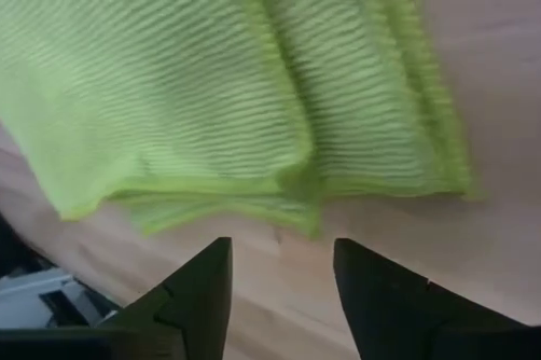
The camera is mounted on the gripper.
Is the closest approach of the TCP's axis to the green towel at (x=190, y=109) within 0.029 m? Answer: No.
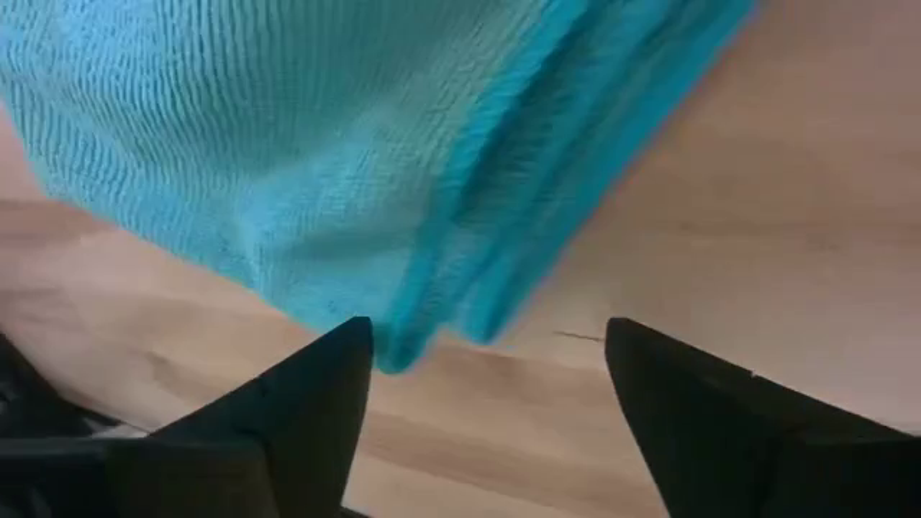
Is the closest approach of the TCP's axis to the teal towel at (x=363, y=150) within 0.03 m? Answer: No.
